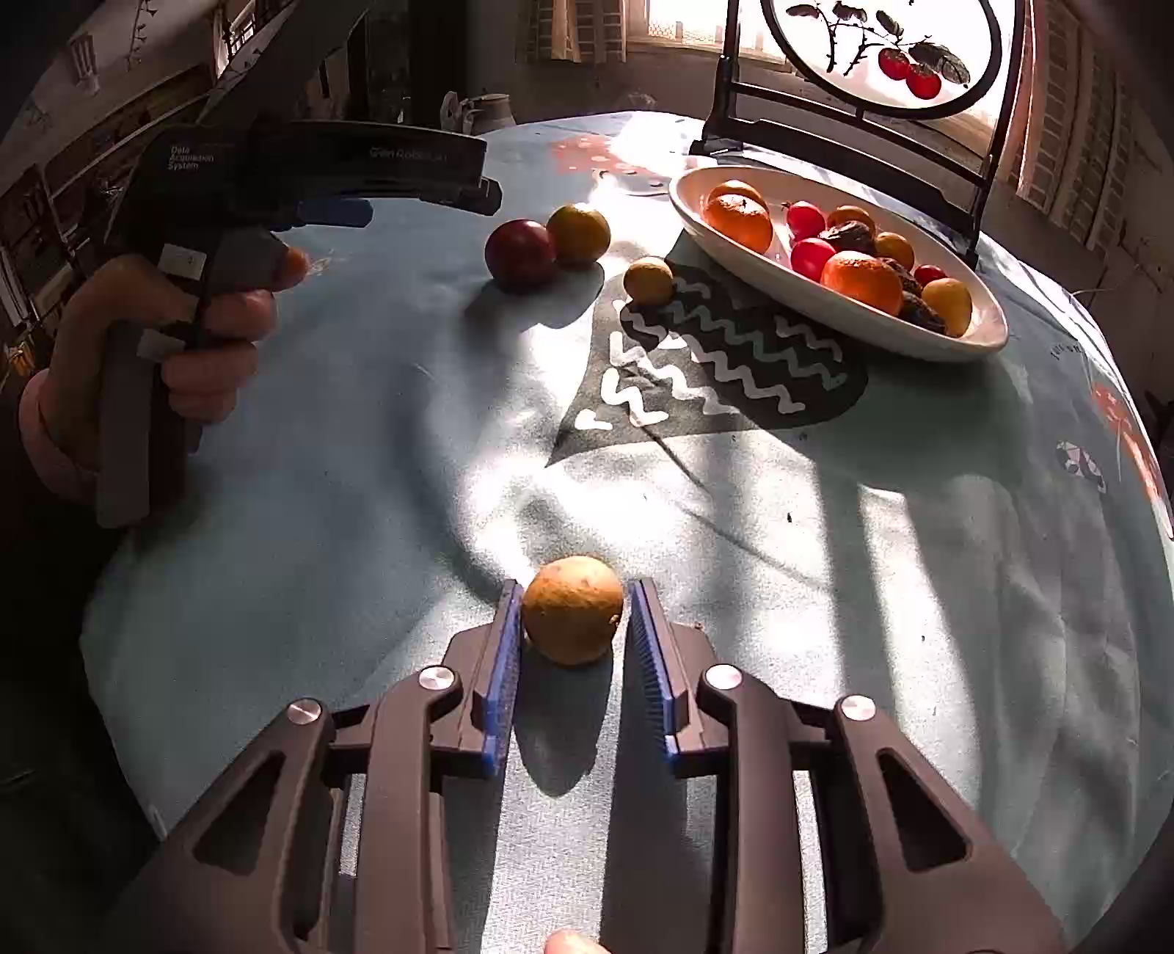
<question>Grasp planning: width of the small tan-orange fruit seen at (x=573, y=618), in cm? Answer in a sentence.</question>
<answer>From the image, the width of the small tan-orange fruit seen at (x=573, y=618) is estimated at 2.5 centimetres.</answer>
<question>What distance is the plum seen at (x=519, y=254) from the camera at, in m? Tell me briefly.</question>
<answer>The plum seen at (x=519, y=254) sits 0.210 metres from the camera.</answer>
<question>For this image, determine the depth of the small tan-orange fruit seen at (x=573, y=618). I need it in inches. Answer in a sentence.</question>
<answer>The distance from the camera to the small tan-orange fruit seen at (x=573, y=618) is 4.1 inches.</answer>
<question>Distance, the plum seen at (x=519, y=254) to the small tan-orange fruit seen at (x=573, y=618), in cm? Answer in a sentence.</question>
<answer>The Euclidean distance from the plum seen at (x=519, y=254) to the small tan-orange fruit seen at (x=573, y=618) measures 18.5 centimetres.</answer>
